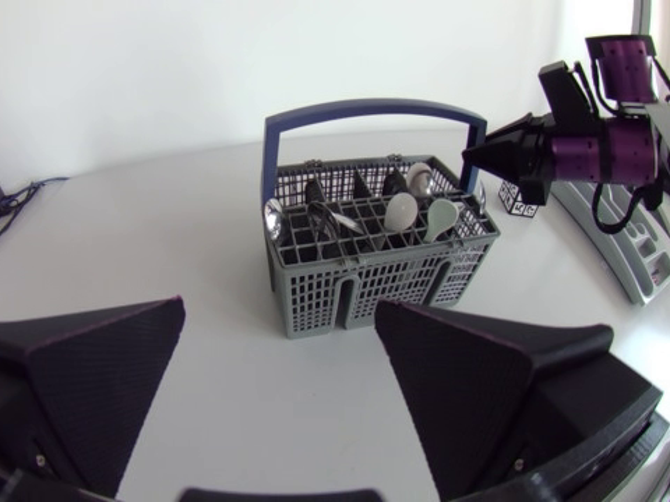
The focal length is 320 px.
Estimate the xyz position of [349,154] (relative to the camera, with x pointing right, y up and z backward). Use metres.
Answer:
(0.032, 0.189, -0.601)

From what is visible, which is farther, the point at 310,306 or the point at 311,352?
the point at 311,352

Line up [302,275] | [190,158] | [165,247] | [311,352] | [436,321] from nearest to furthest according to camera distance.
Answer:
[436,321]
[302,275]
[311,352]
[165,247]
[190,158]

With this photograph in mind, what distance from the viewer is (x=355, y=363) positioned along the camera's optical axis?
31.0cm

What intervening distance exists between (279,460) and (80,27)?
0.715 metres

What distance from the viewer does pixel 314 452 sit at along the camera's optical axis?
244mm

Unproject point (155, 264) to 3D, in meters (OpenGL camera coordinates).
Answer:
(-0.236, -0.021, -0.372)

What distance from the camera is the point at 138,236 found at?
1.327 feet

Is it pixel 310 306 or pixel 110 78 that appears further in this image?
pixel 110 78

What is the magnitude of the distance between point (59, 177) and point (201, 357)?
59.1 cm

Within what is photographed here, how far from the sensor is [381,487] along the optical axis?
0.733 ft

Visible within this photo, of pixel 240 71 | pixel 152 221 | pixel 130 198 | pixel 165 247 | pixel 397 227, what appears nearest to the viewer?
pixel 397 227

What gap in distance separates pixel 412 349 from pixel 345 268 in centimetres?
16.4

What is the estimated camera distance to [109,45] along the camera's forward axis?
36.9cm

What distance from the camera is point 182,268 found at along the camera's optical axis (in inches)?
14.73

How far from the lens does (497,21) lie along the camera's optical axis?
0.552 metres

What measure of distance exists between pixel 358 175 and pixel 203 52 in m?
0.393

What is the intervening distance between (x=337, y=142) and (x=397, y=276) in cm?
43.3

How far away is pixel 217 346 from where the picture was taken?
1.008ft

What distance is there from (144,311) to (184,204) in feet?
1.449

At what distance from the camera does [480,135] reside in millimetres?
283

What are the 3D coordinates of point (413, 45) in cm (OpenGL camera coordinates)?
(18.9, 43.2, -56.4)

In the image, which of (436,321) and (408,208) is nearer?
(436,321)
